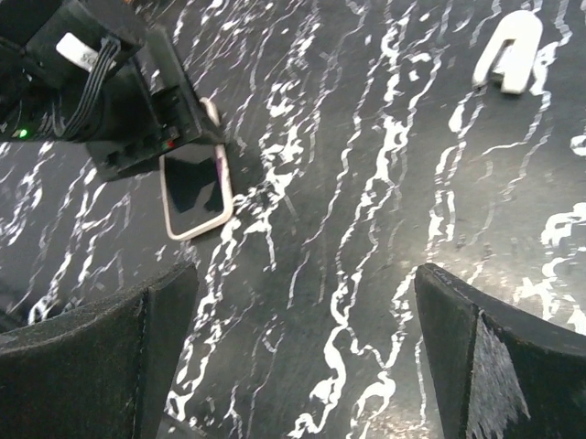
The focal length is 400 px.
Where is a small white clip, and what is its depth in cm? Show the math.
Pixel: (519, 27)
Endpoints: (487, 44), (534, 58)
Span in the image = √((534 − 487)² + (58 − 44)²) = 49 px
True span ≈ 3.9 cm
Depth = focal length × true span / span in the image = 400 × 3.9 / 49 = 31.8 cm
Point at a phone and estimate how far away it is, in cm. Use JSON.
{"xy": [193, 166], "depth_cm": 41.8}
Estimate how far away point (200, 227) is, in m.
0.398
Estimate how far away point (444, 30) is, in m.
0.383
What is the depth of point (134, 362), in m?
0.098
